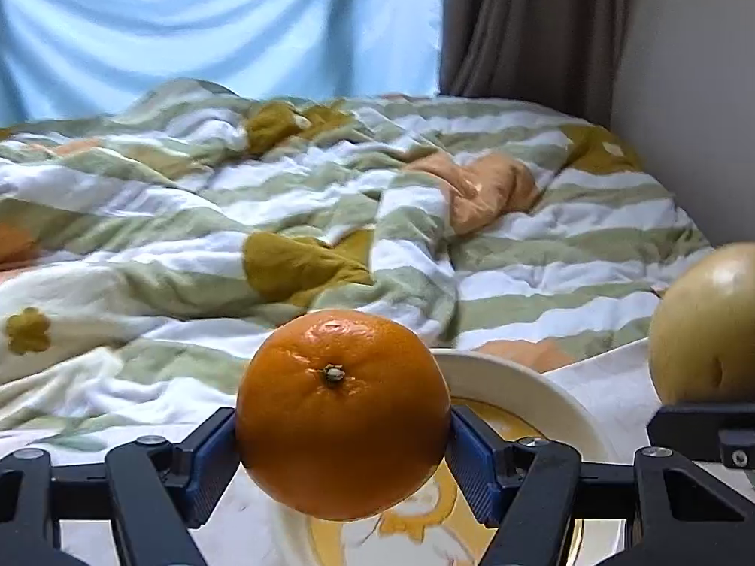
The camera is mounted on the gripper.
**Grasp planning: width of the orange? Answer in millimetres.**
50

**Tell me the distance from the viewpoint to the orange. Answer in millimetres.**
120

